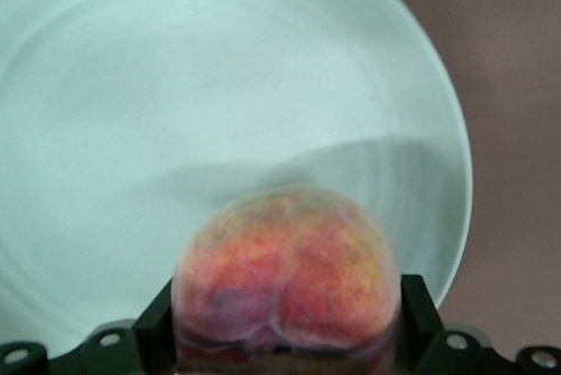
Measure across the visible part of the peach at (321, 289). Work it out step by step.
Real span: about 6.1 cm
Endpoints: (181, 257), (399, 307)
Span in the image = sqrt((399 - 181)^2 + (307 - 257)^2) = 224 px
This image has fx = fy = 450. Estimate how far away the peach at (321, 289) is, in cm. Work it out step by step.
Distance = focal length * real span / span in the image = 450 * 6.1 / 224 = 12.3 cm
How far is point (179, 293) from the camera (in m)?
0.12
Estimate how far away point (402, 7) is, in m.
0.15
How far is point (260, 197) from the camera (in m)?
0.13
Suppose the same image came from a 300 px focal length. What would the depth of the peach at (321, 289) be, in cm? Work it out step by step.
Distance = focal length * real span / span in the image = 300 * 6.1 / 224 = 8.2 cm
